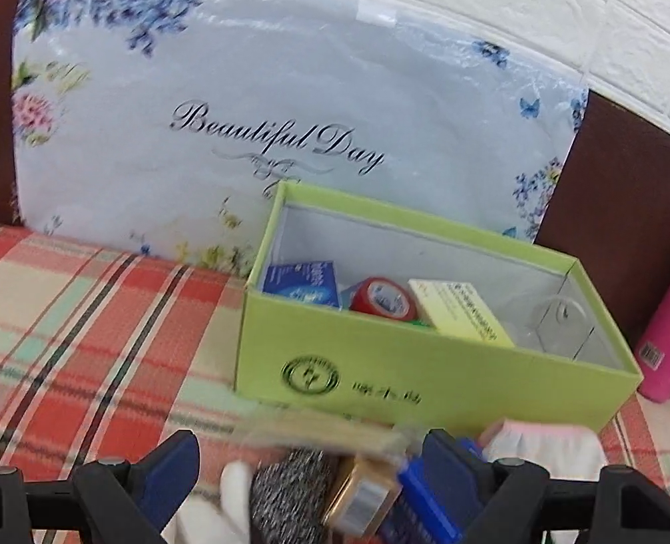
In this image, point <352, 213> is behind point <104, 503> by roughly 13.3 in.
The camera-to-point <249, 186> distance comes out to 16.1 in.
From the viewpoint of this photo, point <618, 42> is 13.9 in away.
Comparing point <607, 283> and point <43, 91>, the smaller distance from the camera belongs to point <43, 91>.
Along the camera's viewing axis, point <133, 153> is 15.4 in out.
